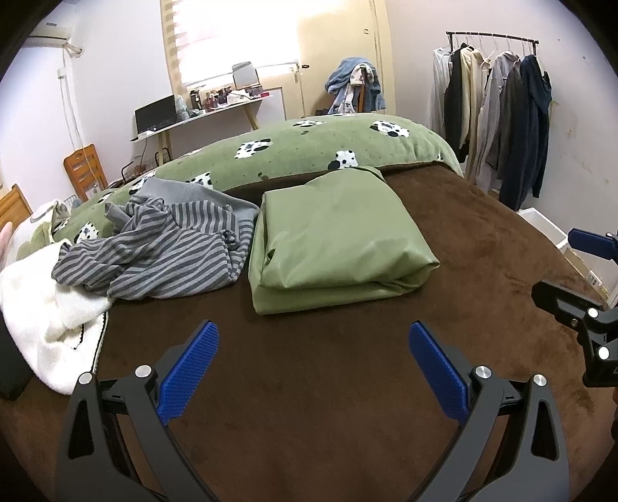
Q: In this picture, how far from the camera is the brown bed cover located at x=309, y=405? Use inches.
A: About 9.0in.
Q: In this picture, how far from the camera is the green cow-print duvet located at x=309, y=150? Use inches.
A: About 22.4in.
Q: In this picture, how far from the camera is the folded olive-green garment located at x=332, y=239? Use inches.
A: About 13.5in.
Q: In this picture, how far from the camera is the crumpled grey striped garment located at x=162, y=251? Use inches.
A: About 16.0in.
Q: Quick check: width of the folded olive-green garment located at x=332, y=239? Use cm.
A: About 27.1cm.
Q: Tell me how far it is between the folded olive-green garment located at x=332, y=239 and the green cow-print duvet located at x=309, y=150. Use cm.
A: About 33.5cm.
